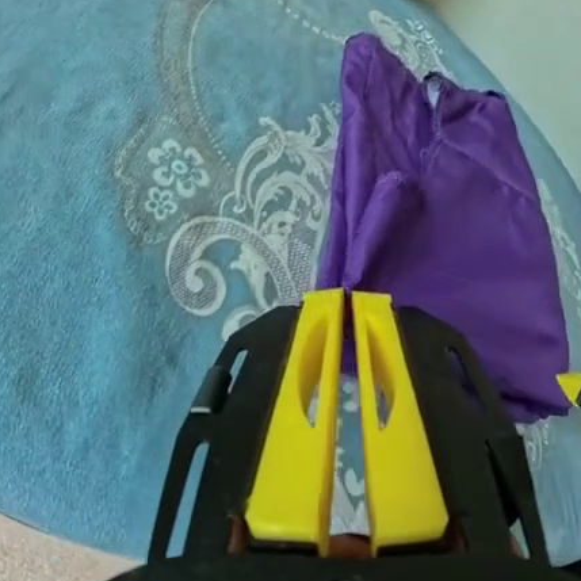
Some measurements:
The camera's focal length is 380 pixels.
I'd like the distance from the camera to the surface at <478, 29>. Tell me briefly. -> The depth is 74.4cm.
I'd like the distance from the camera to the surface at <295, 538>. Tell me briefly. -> The depth is 6.0cm.
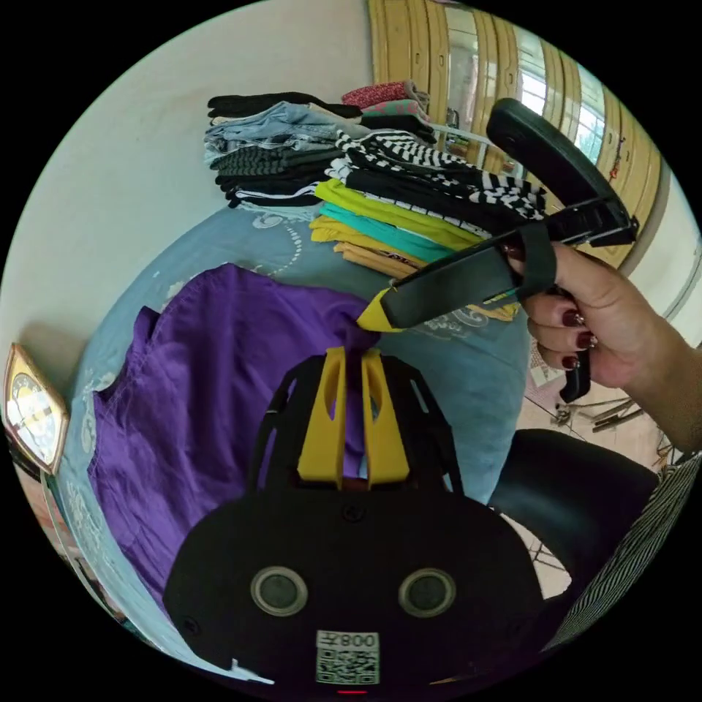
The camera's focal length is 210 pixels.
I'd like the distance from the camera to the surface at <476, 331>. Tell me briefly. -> The depth is 30.9cm.
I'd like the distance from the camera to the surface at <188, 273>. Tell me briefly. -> The depth is 40.6cm.
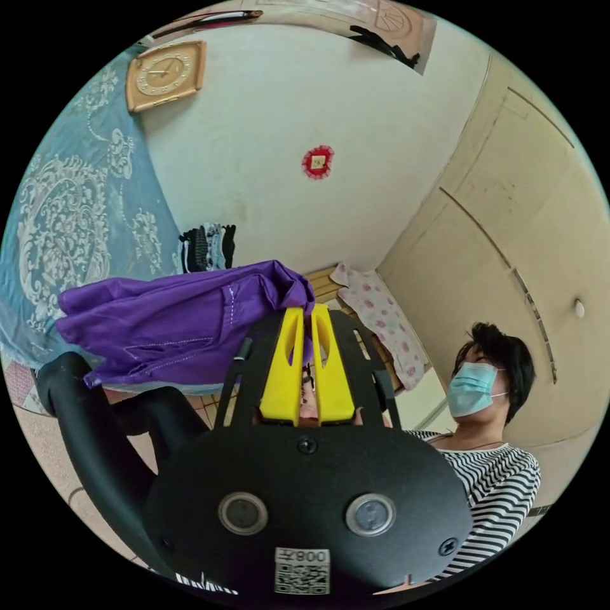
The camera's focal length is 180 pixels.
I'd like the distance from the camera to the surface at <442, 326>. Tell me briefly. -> The depth is 238.3cm.
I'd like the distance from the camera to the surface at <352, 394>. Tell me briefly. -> The depth is 6.7cm.
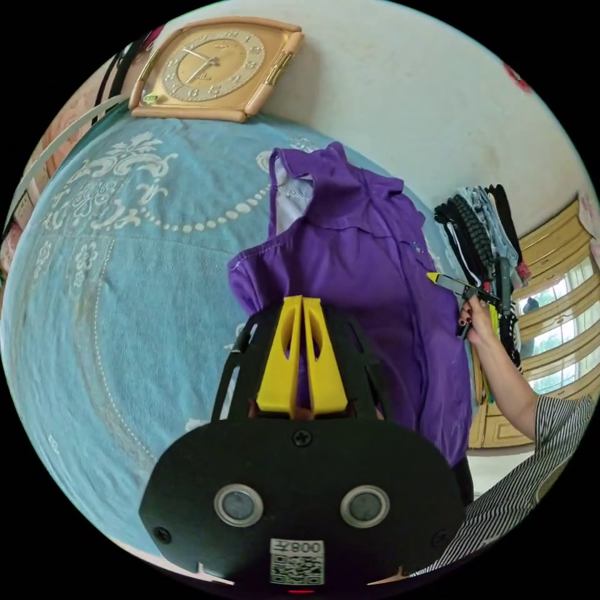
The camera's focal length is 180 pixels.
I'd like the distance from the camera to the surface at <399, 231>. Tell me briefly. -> The depth is 35.2cm.
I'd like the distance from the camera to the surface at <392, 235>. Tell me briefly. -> The depth is 33.0cm.
